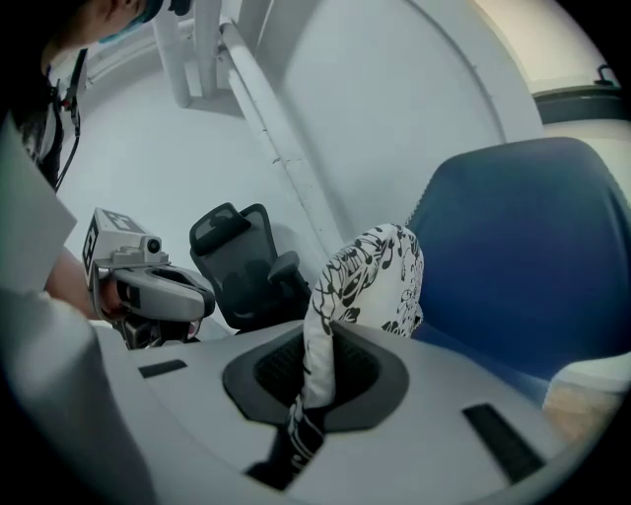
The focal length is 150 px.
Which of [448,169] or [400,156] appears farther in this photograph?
[400,156]

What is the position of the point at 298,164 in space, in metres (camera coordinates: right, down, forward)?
(-0.073, -0.307, 0.494)

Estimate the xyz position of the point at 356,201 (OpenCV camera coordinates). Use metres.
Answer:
(0.170, -0.213, 0.643)

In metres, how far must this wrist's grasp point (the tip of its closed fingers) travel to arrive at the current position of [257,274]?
0.712

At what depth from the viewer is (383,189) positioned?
50.4cm

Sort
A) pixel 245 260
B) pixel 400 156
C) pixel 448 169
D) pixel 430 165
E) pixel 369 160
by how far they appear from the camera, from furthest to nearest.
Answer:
pixel 245 260 → pixel 369 160 → pixel 400 156 → pixel 430 165 → pixel 448 169

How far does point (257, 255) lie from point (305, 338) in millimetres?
726

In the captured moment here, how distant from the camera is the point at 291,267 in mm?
351

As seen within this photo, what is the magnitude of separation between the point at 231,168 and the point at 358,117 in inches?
32.07

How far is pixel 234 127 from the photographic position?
778mm

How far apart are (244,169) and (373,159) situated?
0.812 m

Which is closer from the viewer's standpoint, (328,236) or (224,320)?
(328,236)

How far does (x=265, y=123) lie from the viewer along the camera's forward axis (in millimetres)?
461

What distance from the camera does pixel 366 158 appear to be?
0.482 m

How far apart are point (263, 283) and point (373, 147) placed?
778 mm

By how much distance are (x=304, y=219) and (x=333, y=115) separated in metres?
0.443

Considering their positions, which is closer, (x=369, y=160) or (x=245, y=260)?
(x=369, y=160)

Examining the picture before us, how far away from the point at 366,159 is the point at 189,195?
984mm

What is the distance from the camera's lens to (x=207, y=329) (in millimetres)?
699

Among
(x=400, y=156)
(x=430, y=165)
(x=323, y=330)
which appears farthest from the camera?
(x=400, y=156)

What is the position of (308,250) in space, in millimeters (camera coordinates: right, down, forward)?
(-76, 8, 1082)

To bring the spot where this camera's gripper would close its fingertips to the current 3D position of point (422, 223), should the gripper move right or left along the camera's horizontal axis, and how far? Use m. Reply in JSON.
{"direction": "right", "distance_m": 0.206}

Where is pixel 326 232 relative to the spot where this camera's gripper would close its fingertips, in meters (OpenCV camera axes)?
(0.039, -0.118, 0.464)

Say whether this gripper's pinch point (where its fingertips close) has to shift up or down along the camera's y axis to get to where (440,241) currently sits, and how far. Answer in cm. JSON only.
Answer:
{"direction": "up", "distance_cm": 6.7}

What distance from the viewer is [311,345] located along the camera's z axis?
8.1cm

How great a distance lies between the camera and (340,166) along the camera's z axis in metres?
0.599

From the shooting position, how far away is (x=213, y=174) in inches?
30.10
